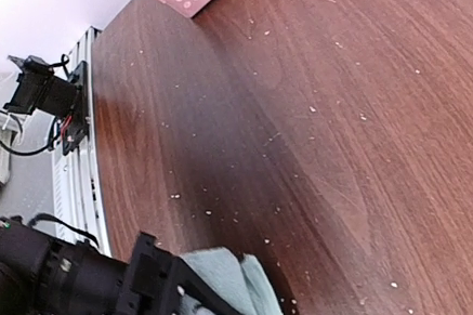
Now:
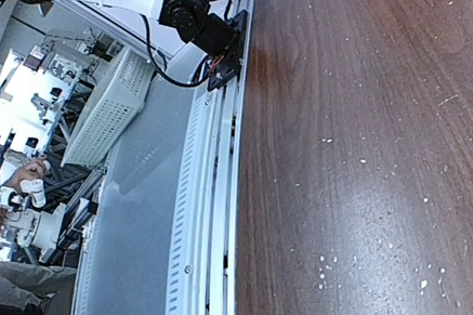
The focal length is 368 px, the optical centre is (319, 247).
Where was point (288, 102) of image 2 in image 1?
[135, 160]
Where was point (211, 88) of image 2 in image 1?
[66, 152]
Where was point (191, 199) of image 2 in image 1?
hidden
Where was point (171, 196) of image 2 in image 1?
hidden
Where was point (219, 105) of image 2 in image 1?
[76, 169]
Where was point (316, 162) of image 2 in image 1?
[170, 219]
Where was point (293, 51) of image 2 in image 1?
[132, 104]
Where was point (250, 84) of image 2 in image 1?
[100, 144]
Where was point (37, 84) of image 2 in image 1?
out of view
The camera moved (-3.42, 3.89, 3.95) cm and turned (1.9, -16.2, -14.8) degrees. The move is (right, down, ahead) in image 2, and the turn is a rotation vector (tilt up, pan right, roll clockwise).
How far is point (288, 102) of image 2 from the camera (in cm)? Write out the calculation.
In image 1: (135, 160)
Lens distortion: too large to triangulate
Depth: about 39.8 cm
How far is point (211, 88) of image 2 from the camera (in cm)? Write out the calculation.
In image 1: (66, 152)
Lens distortion: too large to triangulate
Depth: about 52.4 cm
